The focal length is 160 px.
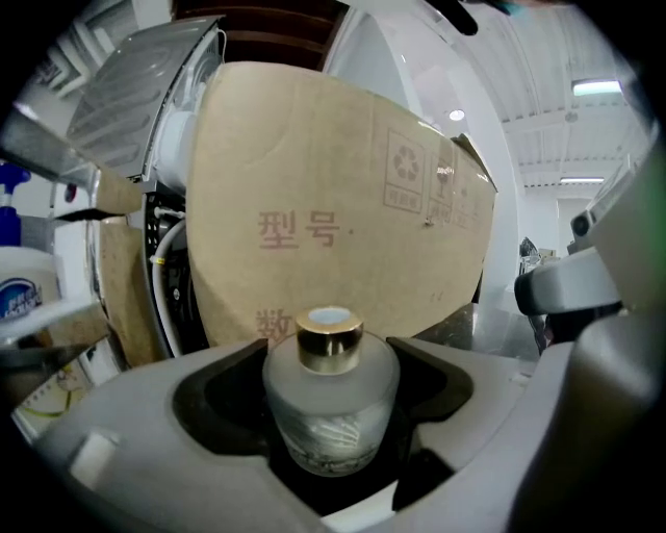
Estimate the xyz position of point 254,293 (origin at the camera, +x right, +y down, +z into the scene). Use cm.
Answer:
(-5.8, 2.2, 11.0)

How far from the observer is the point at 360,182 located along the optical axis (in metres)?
0.115

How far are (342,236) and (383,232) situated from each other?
0.131 ft

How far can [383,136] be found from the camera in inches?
4.35

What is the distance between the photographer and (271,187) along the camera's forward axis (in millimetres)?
96

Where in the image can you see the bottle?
[332, 406]

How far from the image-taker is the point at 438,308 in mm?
215

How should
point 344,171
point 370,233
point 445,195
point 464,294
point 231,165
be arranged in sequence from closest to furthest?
1. point 231,165
2. point 344,171
3. point 370,233
4. point 445,195
5. point 464,294

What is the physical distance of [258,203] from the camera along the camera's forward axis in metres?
0.096

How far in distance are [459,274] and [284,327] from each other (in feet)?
0.883

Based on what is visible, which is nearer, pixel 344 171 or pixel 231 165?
pixel 231 165

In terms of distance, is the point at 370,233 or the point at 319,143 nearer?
the point at 319,143

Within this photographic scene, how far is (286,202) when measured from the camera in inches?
4.01

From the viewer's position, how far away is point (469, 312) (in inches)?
9.90

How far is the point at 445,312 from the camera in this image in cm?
23.3

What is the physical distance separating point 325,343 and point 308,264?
0.067 metres

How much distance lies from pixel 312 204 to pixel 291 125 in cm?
6.0

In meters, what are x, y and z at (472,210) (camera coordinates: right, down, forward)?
(0.225, -0.085, 0.194)
